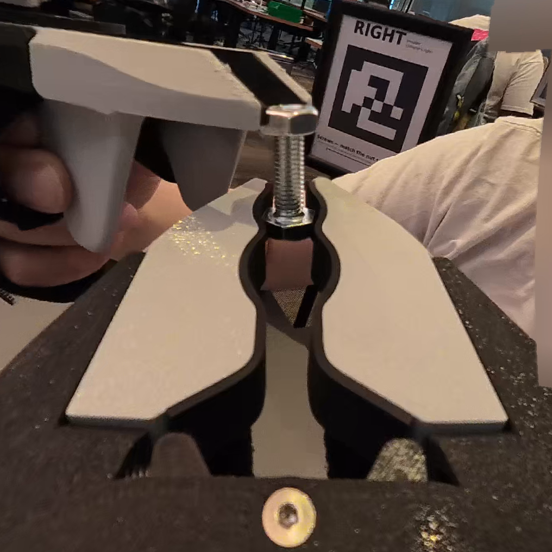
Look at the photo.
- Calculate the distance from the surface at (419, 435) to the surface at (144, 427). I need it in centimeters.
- 3.9 centimeters
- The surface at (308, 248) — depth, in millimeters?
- 428 millimeters
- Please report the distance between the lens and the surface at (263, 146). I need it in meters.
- 3.054 meters
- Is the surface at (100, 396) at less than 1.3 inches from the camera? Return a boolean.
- false
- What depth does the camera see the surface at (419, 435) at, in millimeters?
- 66 millimeters
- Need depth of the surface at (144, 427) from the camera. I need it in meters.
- 0.067 meters
